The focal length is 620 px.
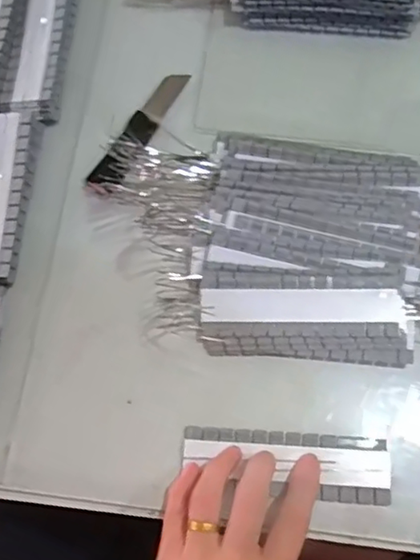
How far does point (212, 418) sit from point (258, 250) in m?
0.113

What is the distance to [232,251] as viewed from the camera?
0.412m

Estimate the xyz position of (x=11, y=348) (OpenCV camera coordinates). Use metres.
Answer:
(-0.131, 0.045, 0.407)

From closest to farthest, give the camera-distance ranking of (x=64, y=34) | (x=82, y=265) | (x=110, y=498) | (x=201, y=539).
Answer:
(x=201, y=539), (x=110, y=498), (x=82, y=265), (x=64, y=34)

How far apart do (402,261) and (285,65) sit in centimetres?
18.2

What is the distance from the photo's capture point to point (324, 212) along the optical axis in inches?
16.26

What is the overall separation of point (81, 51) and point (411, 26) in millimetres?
255

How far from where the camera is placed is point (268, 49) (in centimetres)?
48.7

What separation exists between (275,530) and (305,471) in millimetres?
41

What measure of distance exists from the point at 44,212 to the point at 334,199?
0.661ft

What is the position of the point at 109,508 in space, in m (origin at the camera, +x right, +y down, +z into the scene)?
(-0.063, 0.142, 0.382)

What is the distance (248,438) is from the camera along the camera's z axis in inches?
15.20

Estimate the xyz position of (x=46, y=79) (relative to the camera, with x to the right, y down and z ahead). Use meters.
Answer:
(-0.120, -0.148, 0.461)

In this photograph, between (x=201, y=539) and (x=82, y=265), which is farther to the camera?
(x=82, y=265)

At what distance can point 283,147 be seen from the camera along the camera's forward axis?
419 mm

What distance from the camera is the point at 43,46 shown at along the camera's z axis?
0.470 meters

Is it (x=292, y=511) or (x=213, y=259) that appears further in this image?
(x=213, y=259)

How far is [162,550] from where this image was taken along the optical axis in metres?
0.343

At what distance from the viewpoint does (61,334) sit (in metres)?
0.412

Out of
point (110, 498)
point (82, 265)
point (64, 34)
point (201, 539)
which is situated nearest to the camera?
point (201, 539)

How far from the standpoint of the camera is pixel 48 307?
0.417 meters

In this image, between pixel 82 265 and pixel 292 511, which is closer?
pixel 292 511

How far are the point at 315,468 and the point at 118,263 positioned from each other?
186 millimetres
